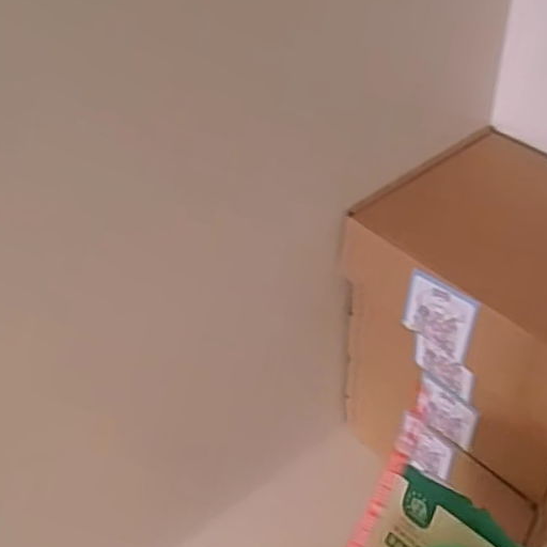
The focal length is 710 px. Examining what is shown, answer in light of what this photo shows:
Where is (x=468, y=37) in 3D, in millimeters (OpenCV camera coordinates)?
(144, -169, 552)

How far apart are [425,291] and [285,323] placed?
64.1 cm

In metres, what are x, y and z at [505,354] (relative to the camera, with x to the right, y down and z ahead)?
(0.143, 0.051, 0.434)

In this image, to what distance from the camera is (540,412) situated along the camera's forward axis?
429 millimetres

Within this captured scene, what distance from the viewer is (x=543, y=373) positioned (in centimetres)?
41.4

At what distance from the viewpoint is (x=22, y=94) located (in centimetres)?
90.3

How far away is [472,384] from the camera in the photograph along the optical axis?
49.0 centimetres

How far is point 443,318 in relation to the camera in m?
0.47

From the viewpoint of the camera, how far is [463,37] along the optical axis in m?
0.55

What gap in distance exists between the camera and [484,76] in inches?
22.17

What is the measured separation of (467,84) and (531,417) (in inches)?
10.46

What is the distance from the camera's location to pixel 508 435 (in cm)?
48.2

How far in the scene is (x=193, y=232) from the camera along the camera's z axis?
1.10 meters

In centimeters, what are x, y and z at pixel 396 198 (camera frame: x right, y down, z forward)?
(9.0, -5.1, 52.5)
